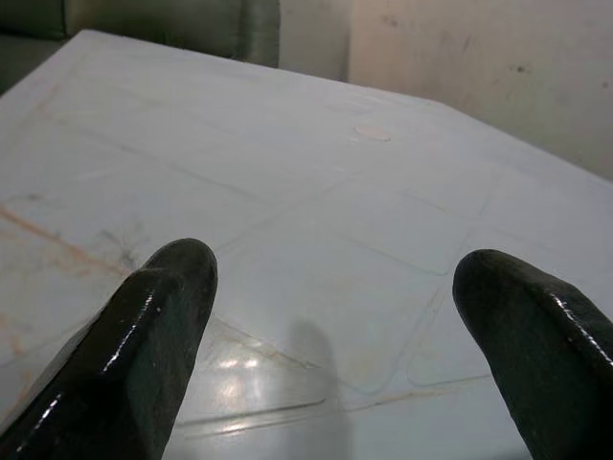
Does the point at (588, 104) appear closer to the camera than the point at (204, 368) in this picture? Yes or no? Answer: no
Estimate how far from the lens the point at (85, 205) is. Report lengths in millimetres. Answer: 236
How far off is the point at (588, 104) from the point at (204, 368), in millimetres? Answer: 995
